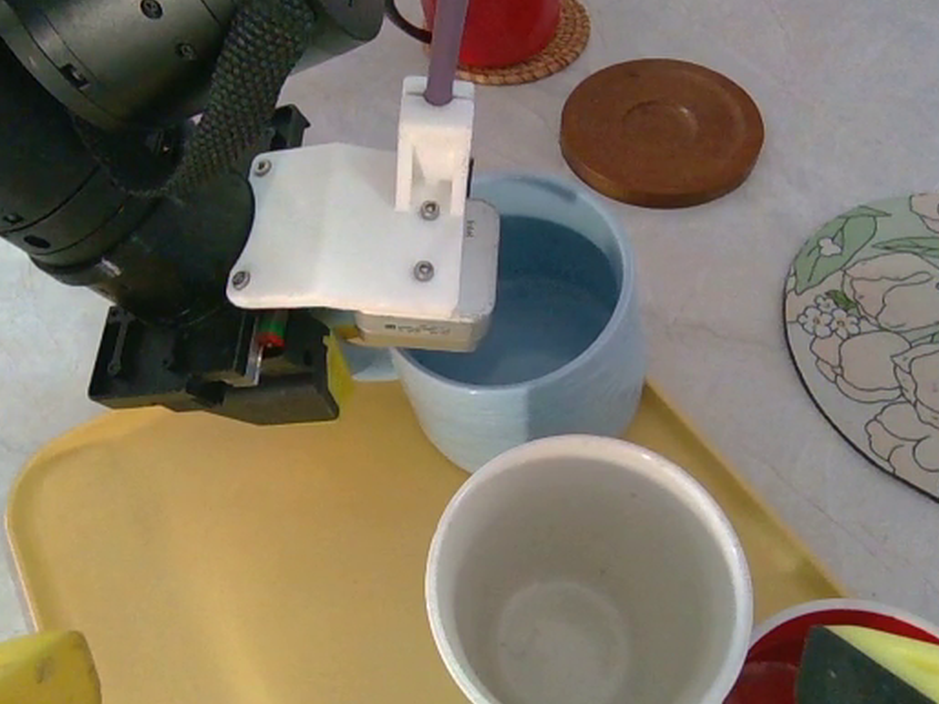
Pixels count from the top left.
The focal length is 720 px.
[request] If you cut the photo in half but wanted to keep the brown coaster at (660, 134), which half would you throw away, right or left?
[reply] left
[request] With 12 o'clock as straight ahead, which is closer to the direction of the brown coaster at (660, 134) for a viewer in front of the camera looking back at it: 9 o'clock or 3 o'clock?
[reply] 9 o'clock
